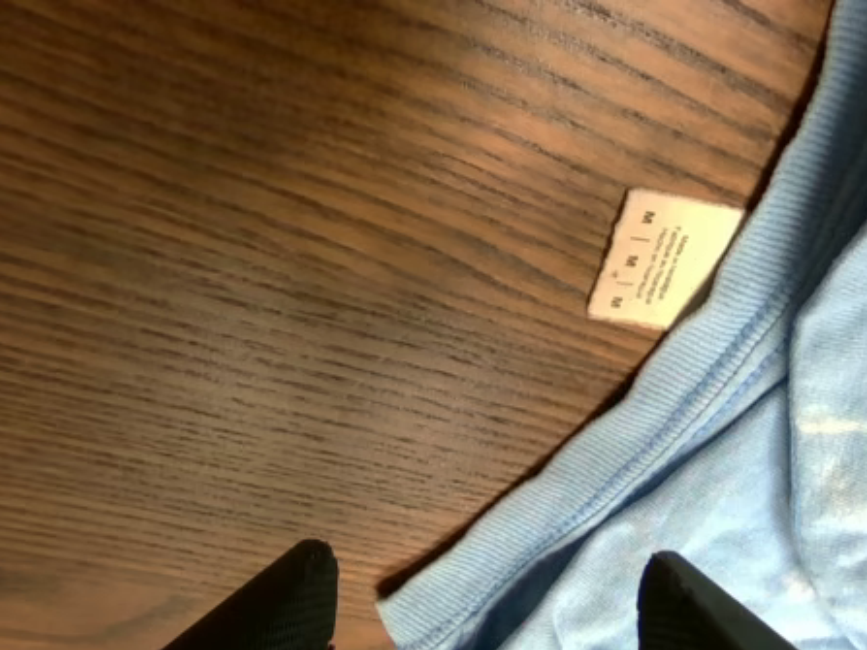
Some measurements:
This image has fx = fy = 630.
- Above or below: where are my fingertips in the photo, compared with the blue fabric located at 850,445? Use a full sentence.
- The fingertips appear below the blue fabric located at 850,445 in the photo.
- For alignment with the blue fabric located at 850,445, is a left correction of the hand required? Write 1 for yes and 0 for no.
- 0
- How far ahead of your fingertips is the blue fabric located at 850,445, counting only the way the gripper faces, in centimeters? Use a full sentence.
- Depth-wise, along the approach, the blue fabric located at 850,445 lies in front of the fingers by 5.4 centimeters.
